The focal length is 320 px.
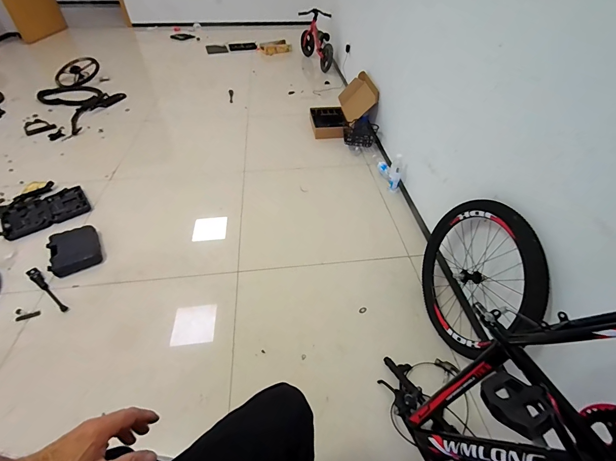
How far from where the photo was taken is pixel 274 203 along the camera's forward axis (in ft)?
5.81

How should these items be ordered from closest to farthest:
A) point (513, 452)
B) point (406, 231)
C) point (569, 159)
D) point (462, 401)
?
point (513, 452) → point (569, 159) → point (462, 401) → point (406, 231)

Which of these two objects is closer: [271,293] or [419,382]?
[419,382]

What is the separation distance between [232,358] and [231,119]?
1942mm

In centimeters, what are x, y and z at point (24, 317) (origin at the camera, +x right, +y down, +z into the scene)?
(-107.3, 32.8, 123.6)

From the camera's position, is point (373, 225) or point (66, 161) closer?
point (373, 225)

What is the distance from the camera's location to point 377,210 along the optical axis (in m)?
1.78

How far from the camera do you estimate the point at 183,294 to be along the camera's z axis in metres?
1.32

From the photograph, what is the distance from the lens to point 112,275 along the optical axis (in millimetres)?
1392

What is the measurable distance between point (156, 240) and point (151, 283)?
0.25 metres

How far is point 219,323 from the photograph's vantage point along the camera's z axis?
121.8cm

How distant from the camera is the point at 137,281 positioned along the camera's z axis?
1381mm

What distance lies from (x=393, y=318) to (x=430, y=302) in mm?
162

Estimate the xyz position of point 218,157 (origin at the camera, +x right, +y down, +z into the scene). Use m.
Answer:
(-0.593, -0.485, 2.105)

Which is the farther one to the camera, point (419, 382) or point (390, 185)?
point (390, 185)

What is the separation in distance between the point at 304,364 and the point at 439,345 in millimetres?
493

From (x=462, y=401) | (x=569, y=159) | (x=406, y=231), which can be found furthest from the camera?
(x=406, y=231)

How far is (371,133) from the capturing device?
7.121ft

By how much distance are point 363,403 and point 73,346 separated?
1033mm

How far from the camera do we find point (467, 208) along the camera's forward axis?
3.645 feet

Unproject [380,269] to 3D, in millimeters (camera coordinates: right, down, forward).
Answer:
(330, 179, 1427)

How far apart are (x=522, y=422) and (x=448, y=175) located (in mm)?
1081

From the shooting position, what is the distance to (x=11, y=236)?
5.013ft
